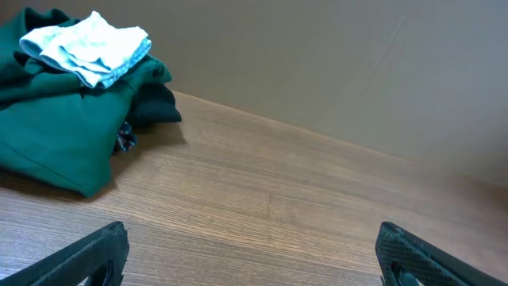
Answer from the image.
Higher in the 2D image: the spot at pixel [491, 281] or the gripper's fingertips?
The gripper's fingertips
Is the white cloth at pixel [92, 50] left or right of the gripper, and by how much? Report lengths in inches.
Left: 8.1 in
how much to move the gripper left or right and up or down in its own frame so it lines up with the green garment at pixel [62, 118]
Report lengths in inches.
Left: 8.5 in and down: 1.1 in
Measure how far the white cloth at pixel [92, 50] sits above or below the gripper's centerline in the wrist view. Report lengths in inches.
Up: 1.4 in
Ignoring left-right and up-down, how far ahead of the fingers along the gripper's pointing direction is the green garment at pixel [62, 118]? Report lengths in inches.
~7.8 in
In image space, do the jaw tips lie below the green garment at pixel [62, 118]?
Yes
